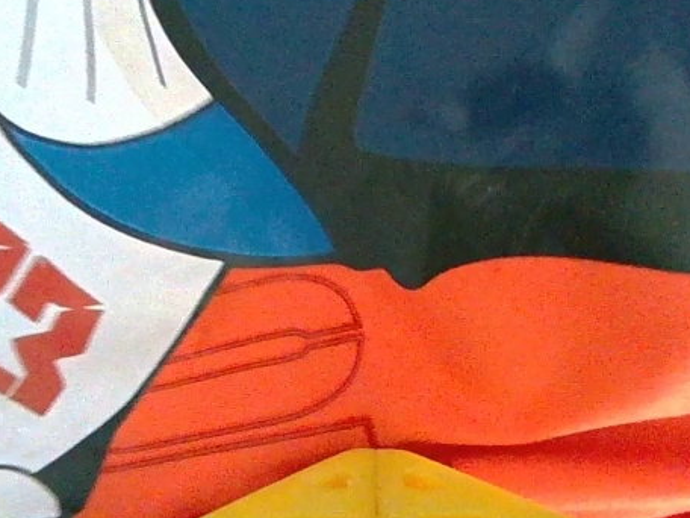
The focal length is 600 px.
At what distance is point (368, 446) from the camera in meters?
0.09

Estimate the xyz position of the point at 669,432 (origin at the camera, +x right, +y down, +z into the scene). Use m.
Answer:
(0.053, 0.028, 0.094)

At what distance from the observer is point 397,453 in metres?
0.09

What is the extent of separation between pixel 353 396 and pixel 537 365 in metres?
0.03

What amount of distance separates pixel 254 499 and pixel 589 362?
0.05 m

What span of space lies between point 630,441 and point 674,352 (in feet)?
0.06

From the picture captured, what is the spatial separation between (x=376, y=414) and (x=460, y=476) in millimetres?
17

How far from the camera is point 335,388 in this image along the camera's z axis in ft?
0.29

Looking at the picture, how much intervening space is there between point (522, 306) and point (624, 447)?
3.1cm

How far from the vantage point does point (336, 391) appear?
8.9 centimetres

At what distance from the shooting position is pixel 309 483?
3.09 inches

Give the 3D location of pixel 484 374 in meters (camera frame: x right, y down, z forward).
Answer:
(0.021, 0.017, 0.089)

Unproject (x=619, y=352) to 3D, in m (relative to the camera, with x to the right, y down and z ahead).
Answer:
(0.041, 0.014, 0.086)

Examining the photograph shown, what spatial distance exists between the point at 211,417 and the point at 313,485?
21 mm

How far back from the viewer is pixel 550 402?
8.9 cm

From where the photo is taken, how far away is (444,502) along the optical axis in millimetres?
73

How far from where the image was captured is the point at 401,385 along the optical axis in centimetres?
9.0

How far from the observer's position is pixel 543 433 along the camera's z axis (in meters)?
0.09
